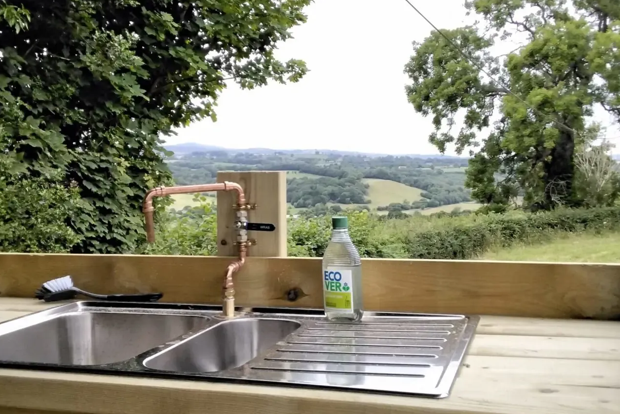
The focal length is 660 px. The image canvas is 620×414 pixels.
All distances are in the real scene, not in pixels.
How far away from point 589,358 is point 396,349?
307 mm

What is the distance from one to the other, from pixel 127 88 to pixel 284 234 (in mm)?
1641

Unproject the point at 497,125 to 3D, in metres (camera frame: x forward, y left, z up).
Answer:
(1.95, -0.55, 0.24)

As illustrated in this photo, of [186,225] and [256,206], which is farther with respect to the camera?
[186,225]

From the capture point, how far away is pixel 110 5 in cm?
301

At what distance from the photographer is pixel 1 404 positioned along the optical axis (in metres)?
1.05

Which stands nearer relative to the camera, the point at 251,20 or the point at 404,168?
the point at 404,168

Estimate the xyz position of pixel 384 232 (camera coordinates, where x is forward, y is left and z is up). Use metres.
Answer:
(2.06, -0.23, -0.08)

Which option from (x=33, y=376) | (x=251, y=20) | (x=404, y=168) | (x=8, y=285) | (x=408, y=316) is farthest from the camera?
(x=251, y=20)

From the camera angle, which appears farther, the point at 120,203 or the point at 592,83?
the point at 120,203

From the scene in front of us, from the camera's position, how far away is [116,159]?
2.97m

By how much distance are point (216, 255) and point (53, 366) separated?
66 centimetres

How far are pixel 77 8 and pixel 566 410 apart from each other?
9.14 ft

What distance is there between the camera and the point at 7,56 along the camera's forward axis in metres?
2.89

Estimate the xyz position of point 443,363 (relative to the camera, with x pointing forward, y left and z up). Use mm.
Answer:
(1025, -207, -242)

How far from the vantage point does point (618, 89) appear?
1798 millimetres

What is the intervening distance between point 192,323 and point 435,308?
0.54 m

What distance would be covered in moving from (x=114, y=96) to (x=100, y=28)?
318 millimetres

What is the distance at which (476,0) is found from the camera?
2.06 meters

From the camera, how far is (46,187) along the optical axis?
289 centimetres

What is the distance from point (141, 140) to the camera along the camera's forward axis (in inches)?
116

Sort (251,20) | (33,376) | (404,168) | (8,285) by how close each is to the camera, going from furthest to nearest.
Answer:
(251,20)
(404,168)
(8,285)
(33,376)

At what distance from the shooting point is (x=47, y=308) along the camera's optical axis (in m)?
1.57
